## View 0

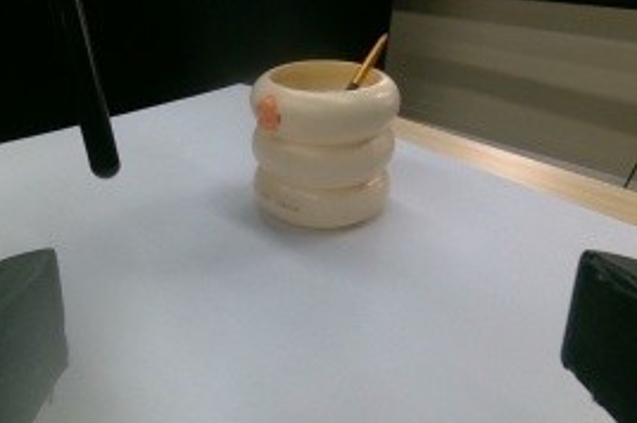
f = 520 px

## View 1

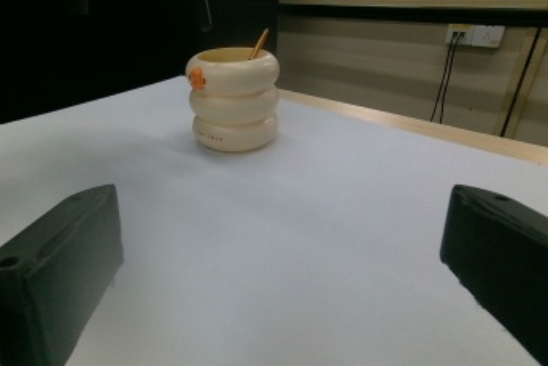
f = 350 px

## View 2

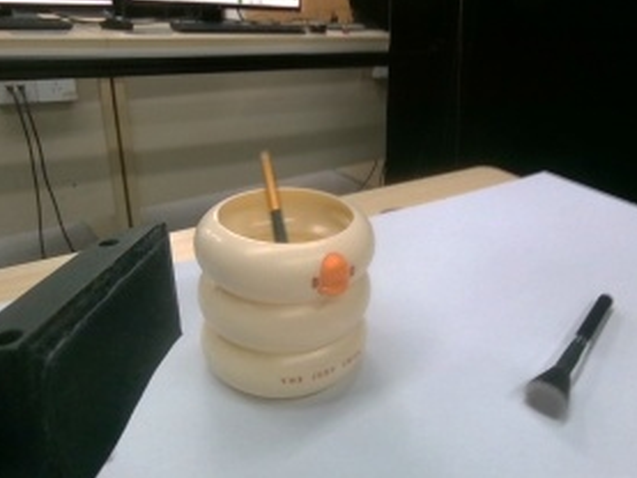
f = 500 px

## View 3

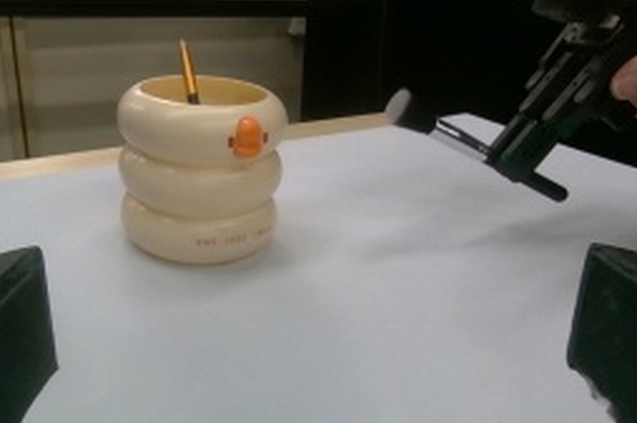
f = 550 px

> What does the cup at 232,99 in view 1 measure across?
about 10 cm
